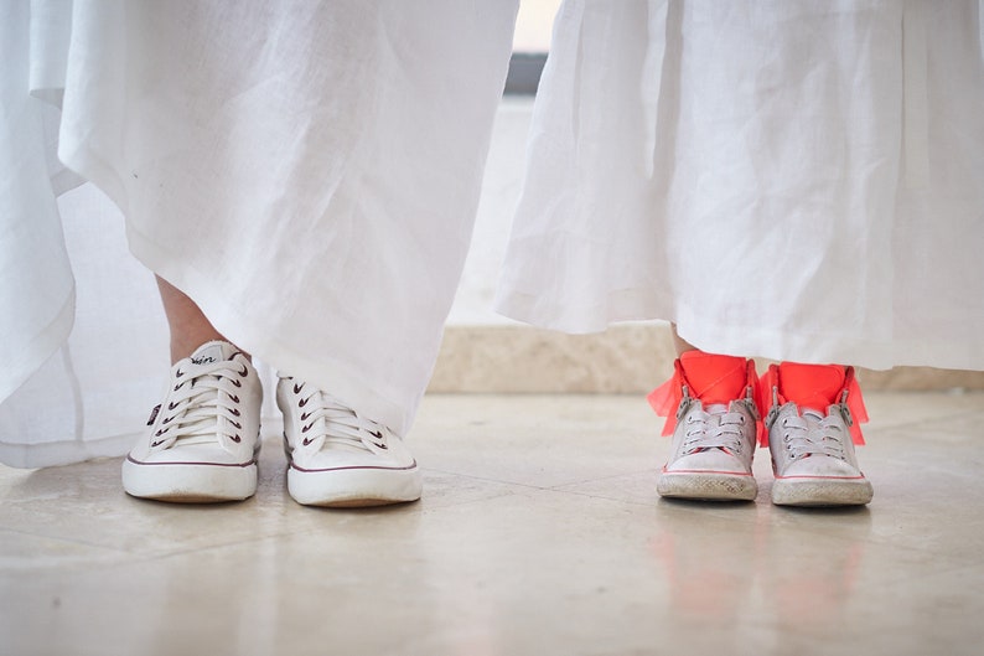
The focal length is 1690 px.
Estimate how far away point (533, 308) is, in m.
1.436
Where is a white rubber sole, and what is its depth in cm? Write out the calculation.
Pixel: (355, 486)
Edge pixels: (288, 487), (423, 485)
Apparent size = √((423 − 288)² + (487 − 485)²) = 135 px
True size ≈ 10.2 cm
Distance from the camera = focal length × true size / apparent size = 1690 × 10.2 / 135 = 127.7 cm
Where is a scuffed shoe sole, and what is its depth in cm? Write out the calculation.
Pixel: (190, 481)
Edge pixels: (123, 480), (255, 484)
Apparent size = √((255 − 123)² + (484 − 480)²) = 132 px
True size ≈ 10.0 cm
Distance from the camera = focal length × true size / apparent size = 1690 × 10.0 / 132 = 128.0 cm
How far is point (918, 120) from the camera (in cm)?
133.0
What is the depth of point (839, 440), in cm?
135.3
